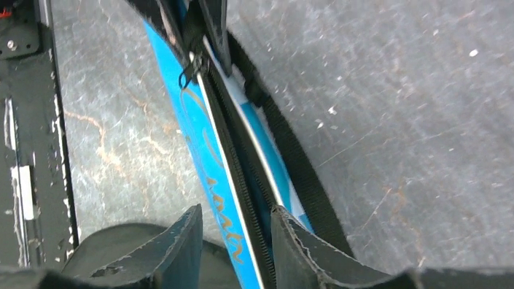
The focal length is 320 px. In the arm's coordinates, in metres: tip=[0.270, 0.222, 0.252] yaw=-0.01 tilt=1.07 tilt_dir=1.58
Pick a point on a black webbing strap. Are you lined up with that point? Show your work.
Black webbing strap: pixel (305, 180)
Where the gripper would land if it went straight down: (238, 214)
Error right in the image ≈ 0.040 m
Error up in the image ≈ 0.021 m
Image right, in the arm's axes = (cos(yaw), sin(yaw)) = (cos(-0.01), sin(-0.01)) = (1.000, -0.010)
Image up, in the arm's axes = (-sin(yaw), cos(yaw)) = (0.010, 1.000)
Move = error right · image right + error up · image up = 0.040 · (1.000, -0.010) + 0.021 · (0.010, 1.000) = (0.040, 0.021) m
Target = tip + move = (0.270, 0.222) + (0.040, 0.021) = (0.310, 0.243) m
Distance to move = √(0.040² + 0.021²) = 0.045 m
Lined up (within 0.02 m)? 0.045 ≥ 0.02, so no
